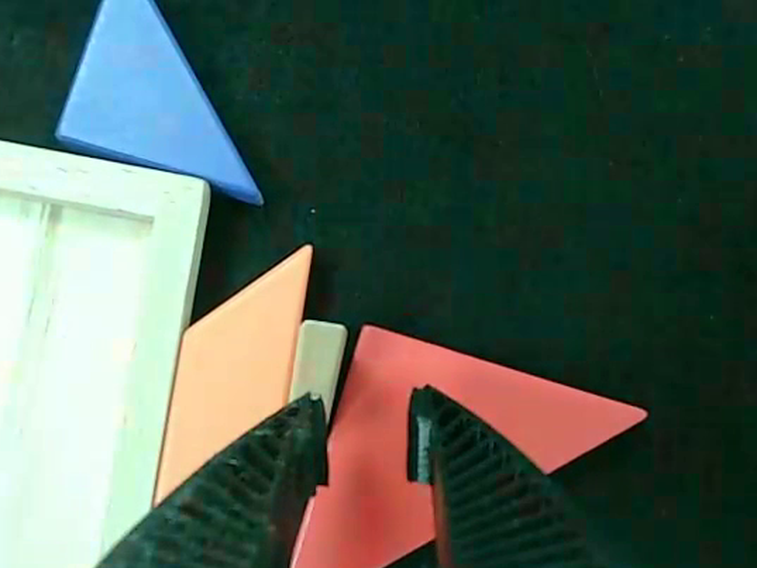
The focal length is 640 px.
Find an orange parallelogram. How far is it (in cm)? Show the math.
Location: (236, 388)
Opposite edges: (176, 365), (291, 385)
Span in pixels = √((291 − 176)² + (385 − 365)²) = 117 px
True span ≈ 2.6 cm
Distance = focal length × true span ÷ span in pixels = 640 × 2.6 ÷ 117 = 14.2 cm
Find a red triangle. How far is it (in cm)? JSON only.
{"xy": [499, 400], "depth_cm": 14.7}
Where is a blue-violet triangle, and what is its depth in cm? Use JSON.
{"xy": [145, 99], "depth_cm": 14.4}
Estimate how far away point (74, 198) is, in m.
0.144
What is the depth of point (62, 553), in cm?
13.8
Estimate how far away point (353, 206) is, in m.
0.151
